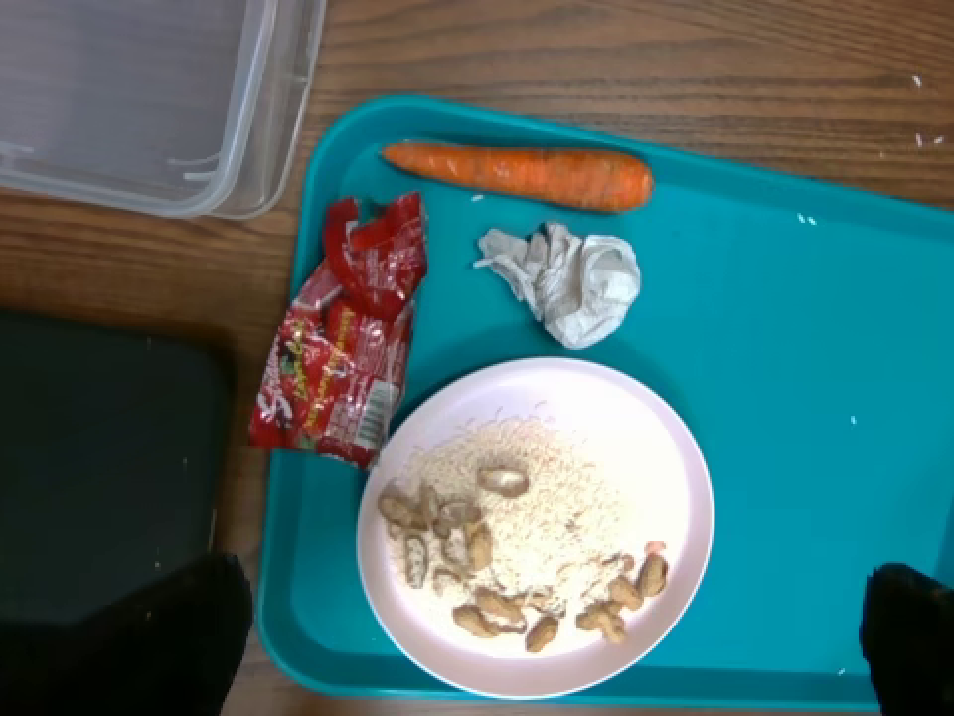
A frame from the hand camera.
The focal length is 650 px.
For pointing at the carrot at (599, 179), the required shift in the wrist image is up.
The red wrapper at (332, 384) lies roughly 23.2 cm from the fingertips.
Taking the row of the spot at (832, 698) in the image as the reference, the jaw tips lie above it.
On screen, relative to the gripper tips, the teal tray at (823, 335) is higher.
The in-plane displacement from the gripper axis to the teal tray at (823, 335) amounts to 15.3 cm to the right and 7.8 cm down.
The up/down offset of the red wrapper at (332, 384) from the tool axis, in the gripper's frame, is 7.1 cm down.
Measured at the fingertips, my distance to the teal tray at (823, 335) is 31.8 cm.
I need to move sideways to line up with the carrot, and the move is 2.0 cm to the right.
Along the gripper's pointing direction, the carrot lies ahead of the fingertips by 24.1 cm.
